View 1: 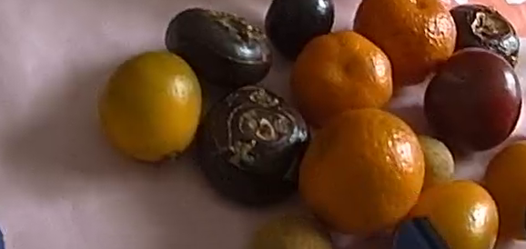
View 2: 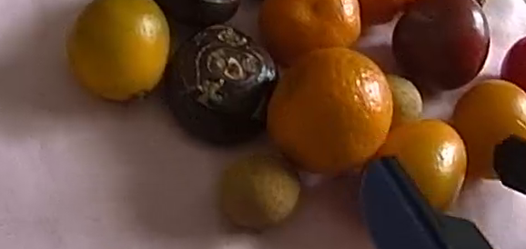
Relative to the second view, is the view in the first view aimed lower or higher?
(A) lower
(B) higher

(B)

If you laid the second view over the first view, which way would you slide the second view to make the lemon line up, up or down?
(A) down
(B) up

(A)

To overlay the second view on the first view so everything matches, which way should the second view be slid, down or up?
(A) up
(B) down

(B)

